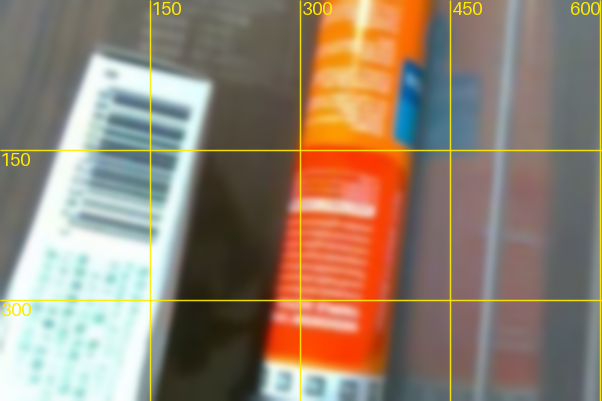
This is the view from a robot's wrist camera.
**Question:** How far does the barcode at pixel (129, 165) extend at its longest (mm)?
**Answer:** I'd put the barcode at pixel (129, 165) at 25 millimeters.

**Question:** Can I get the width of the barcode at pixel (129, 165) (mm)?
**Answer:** It's about 15 millimeters across.

